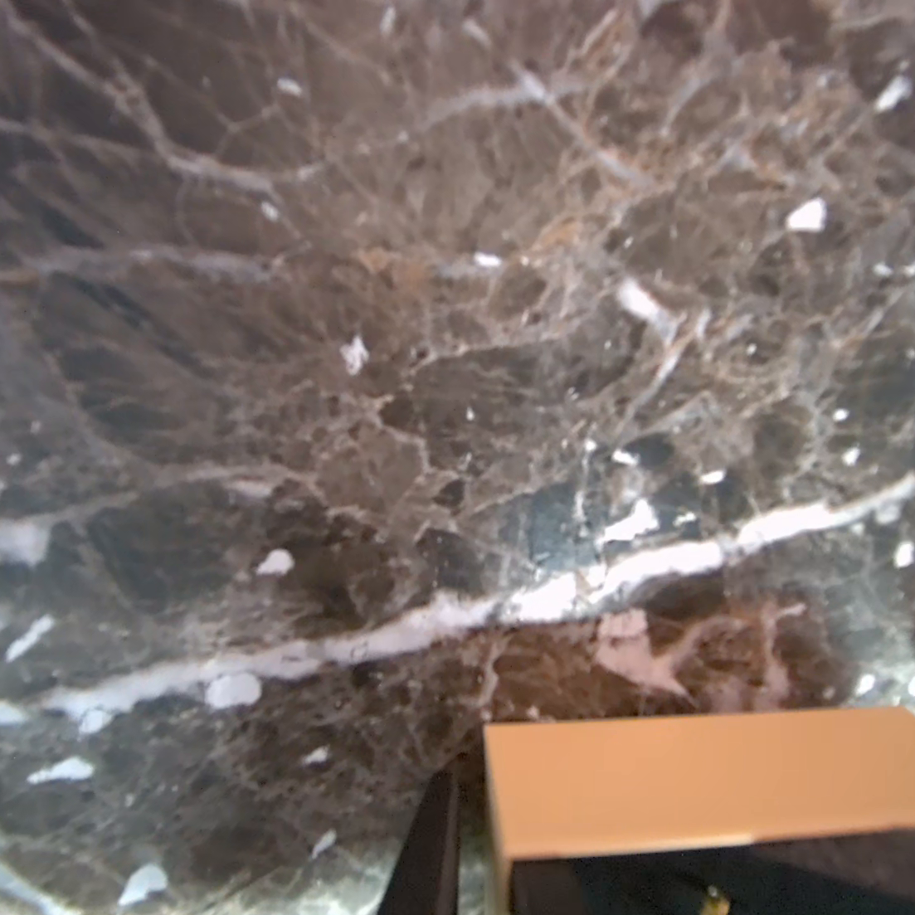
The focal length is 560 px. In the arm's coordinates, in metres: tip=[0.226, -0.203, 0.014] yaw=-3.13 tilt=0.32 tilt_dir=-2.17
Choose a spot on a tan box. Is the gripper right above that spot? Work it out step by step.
Tan box: at (684, 782)
Spot straight below the gripper: (472, 787)
Offset right in the picture: about 0.027 m
Offset up in the picture: about 0.013 m
Picture right, in the arm's axes = (cos(yaw), sin(yaw)) = (cos(-3.13), sin(-3.13)) = (-1.000, -0.012)
Picture up, in the arm's axes = (-sin(yaw), cos(yaw)) = (0.012, -1.000)
Move = offset right * picture right + offset up * picture up = 0.027 * (-1.000, -0.012) + 0.013 * (0.012, -1.000) = (-0.027, -0.013) m
Target = tip + move = (0.226, -0.203) + (-0.027, -0.013) = (0.199, -0.216) m
Distance to move = sqrt((-0.027)^2 + (-0.013)^2) = 0.030 m
Lined up (within 0.02 m)? 0.030 >= 0.02, so no
